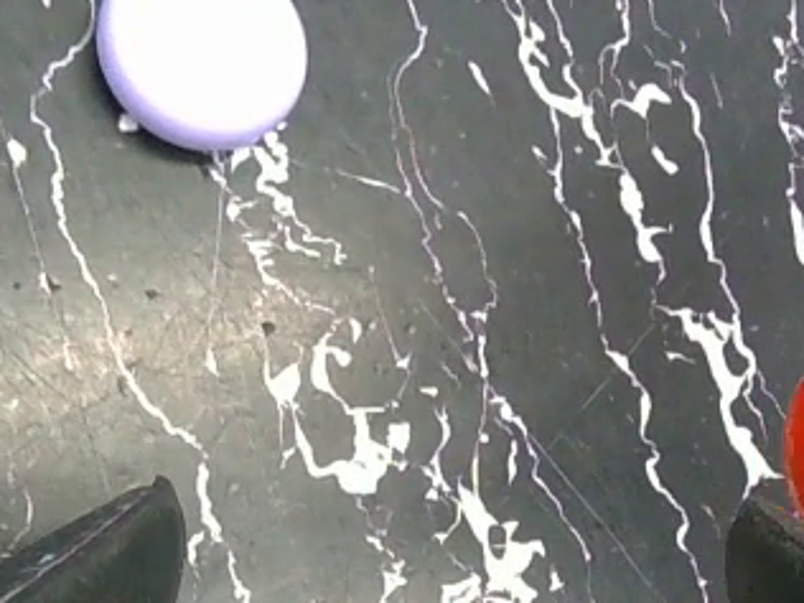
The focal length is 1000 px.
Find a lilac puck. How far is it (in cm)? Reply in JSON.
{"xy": [199, 34], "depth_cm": 23.2}
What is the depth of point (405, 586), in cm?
26.6
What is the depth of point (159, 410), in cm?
23.9
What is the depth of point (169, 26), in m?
0.229
